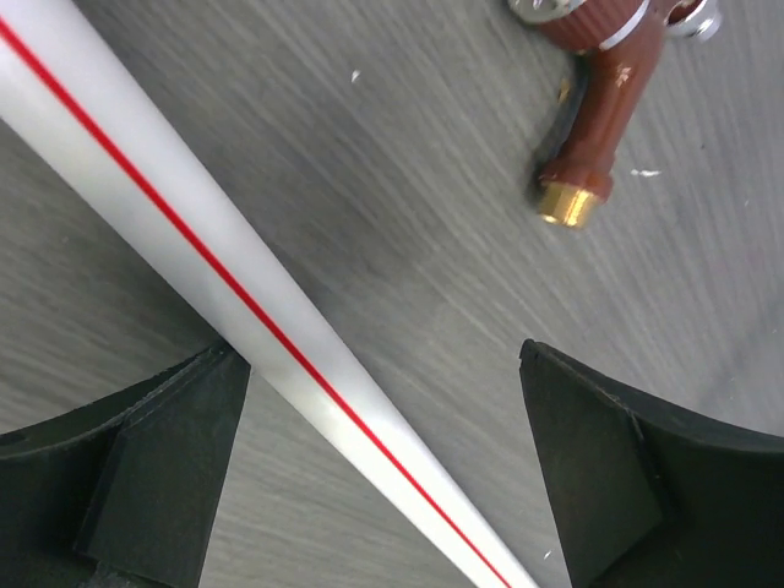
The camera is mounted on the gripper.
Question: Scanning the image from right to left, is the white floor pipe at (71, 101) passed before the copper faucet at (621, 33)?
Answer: No.

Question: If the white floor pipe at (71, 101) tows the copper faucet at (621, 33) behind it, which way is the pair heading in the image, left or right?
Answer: Left.

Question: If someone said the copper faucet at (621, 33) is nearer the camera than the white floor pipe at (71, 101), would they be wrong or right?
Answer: Wrong.

